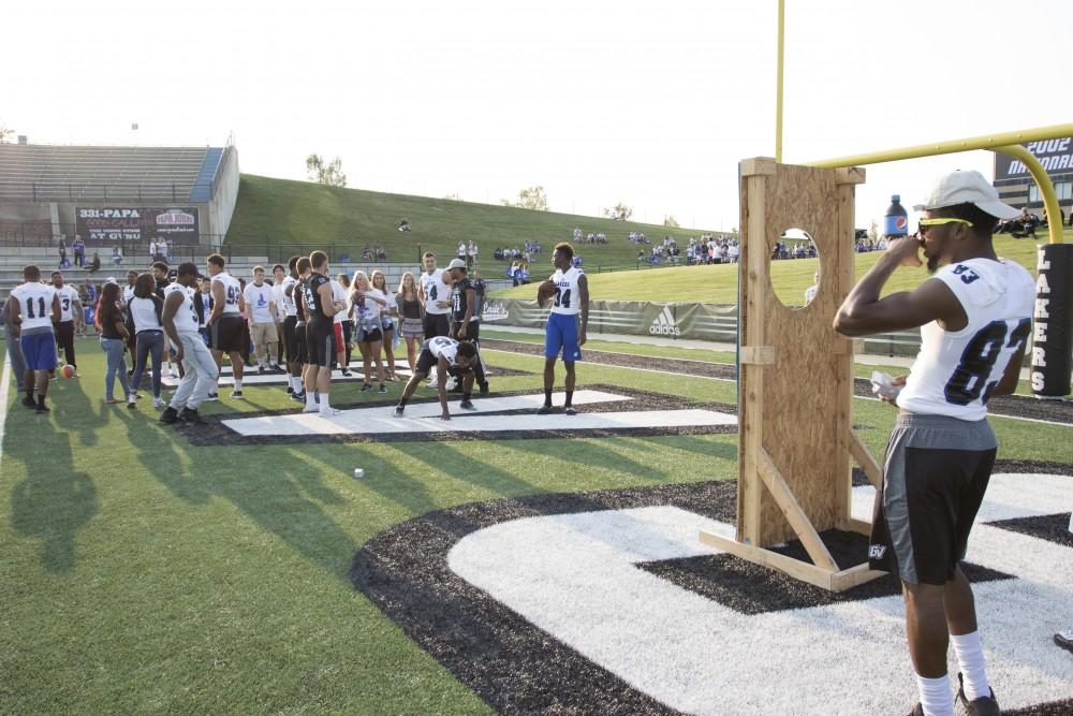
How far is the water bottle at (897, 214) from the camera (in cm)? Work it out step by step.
Edge pixels: (896, 194), (894, 239)
True span: about 18.6 cm
Span in the image = sqrt((896 - 894)^2 + (239 - 194)^2) = 45 px
Focal length: about 810 px
Depth = focal length * true span / span in the image = 810 * 18.6 / 45 = 334.8 cm
